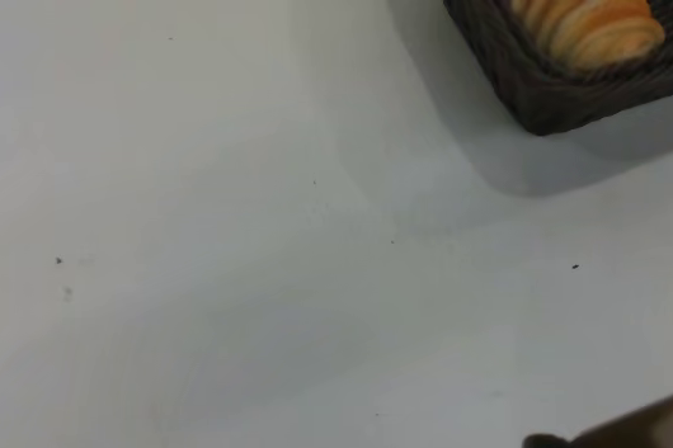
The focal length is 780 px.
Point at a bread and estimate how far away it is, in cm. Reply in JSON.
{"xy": [589, 34], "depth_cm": 39.6}
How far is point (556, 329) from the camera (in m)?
0.437
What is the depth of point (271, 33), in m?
0.506
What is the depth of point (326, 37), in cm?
50.5
